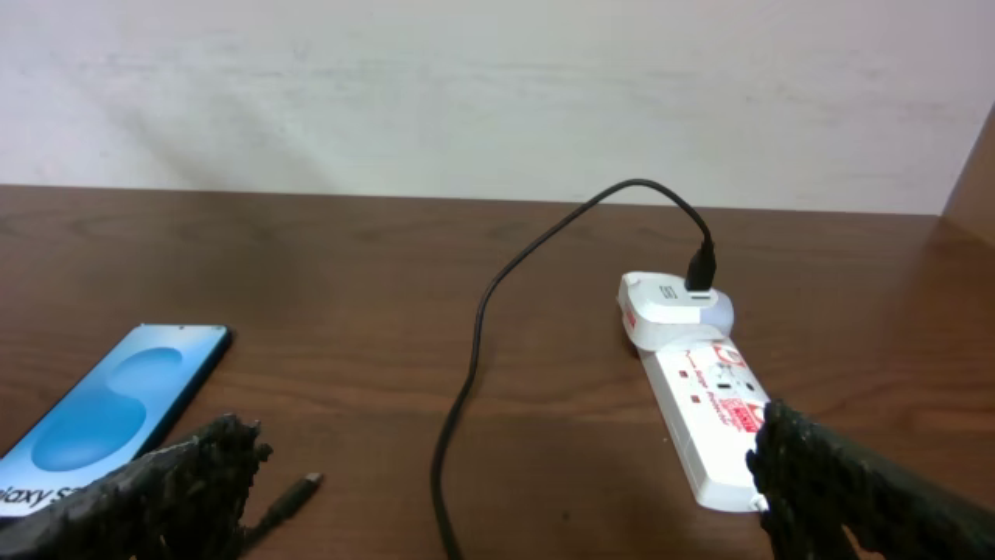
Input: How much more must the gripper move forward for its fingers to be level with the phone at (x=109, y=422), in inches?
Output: 6.5
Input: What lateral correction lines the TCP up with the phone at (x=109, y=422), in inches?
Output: 9.2 left
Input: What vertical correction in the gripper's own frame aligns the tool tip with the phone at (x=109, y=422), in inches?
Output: 5.3 down
